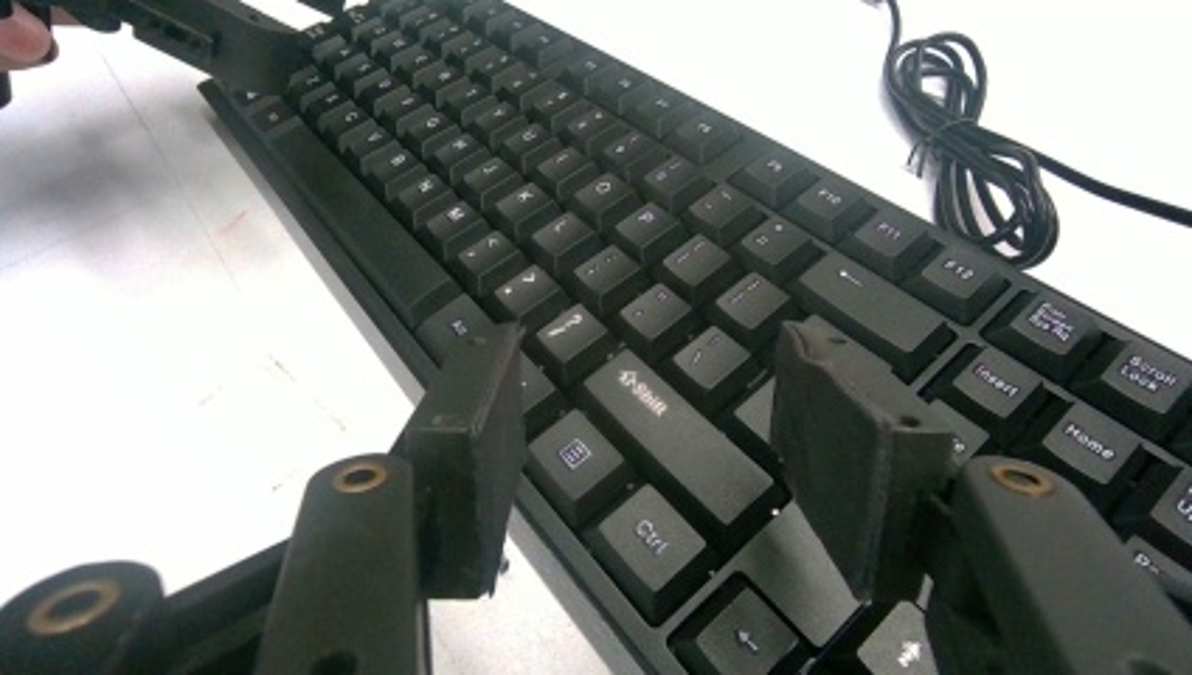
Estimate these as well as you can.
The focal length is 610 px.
**Can you tell me if the space bar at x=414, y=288 is right or left of the Shift key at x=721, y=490 in this shot?**
left

**With the Shift key as the destination, does the keyboard at x=510, y=184 travel closer to the camera or farther from the camera?**
closer

**Left or right: which way does the keyboard at x=510, y=184 travel to reach the Shift key in this shot?**
right

**Is the Shift key more than 7 millimeters in width? True or false?**
True.

**The Shift key won't move. To reach it, does the keyboard at x=510, y=184 go up or down in the image?**
down

